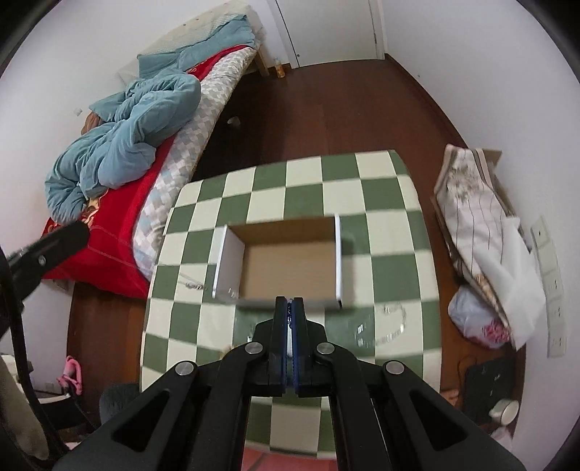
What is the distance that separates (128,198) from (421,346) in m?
0.82

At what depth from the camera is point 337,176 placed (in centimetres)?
43.4

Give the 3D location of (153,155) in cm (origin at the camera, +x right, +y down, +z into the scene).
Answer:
(-42.8, -28.9, 57.7)

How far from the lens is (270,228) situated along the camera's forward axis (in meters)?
0.36

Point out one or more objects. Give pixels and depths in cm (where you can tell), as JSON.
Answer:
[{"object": "open white cardboard box", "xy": [290, 257], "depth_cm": 38.8}, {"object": "green-and-white checkered table", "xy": [202, 319], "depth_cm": 38.4}, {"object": "plastic bag", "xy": [479, 319]}, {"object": "folded patterned cloth", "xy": [474, 213], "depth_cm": 52.0}]

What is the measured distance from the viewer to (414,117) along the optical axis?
1069 millimetres

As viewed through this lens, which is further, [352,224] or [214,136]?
[214,136]

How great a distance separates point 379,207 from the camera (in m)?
0.38

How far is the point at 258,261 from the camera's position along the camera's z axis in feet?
1.31

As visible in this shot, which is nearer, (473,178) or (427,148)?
(473,178)

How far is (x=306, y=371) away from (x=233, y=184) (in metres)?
0.49

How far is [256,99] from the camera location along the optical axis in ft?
5.17

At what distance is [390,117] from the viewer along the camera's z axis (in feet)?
3.64

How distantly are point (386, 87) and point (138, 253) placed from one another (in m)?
1.85

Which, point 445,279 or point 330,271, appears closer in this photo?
point 330,271

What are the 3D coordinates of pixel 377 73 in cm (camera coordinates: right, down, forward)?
(77.0, -148.8, 138.1)

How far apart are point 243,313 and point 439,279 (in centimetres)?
72.0

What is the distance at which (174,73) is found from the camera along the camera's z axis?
1.01m
